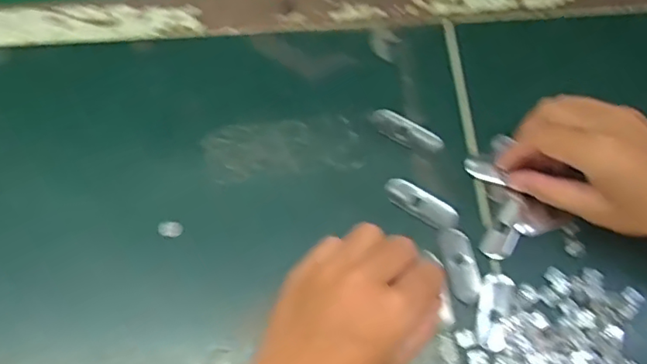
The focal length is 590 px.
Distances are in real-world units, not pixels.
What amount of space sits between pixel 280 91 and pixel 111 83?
0.122 meters

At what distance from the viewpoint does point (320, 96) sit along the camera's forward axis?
438 mm

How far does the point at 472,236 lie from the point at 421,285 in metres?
0.091

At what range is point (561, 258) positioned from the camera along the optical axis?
1.300 ft

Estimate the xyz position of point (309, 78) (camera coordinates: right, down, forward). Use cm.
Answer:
(-1.0, -7.7, 44.4)

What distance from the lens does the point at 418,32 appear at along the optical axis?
1.518 feet

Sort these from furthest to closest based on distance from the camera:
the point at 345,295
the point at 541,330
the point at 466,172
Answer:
the point at 466,172
the point at 541,330
the point at 345,295

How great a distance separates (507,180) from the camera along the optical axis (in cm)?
41.3

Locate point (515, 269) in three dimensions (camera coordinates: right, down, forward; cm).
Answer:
(12.8, 5.8, 39.2)

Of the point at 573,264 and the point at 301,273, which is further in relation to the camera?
the point at 573,264

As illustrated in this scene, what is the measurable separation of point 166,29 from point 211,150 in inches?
4.66

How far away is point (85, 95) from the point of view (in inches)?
16.90

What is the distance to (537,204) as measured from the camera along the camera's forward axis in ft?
1.330

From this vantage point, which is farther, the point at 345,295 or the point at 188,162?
the point at 188,162

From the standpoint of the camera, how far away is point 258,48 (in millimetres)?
450

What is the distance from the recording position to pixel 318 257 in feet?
1.128

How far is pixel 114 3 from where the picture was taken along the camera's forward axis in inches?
18.72

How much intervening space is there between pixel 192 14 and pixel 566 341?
36.4 centimetres

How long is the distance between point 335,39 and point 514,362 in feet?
0.874

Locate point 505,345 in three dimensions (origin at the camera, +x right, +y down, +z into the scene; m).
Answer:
(0.116, 0.104, 0.375)

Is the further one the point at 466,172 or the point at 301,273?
the point at 466,172

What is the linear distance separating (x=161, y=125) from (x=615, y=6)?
0.367m

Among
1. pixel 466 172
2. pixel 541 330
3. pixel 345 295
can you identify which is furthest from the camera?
pixel 466 172
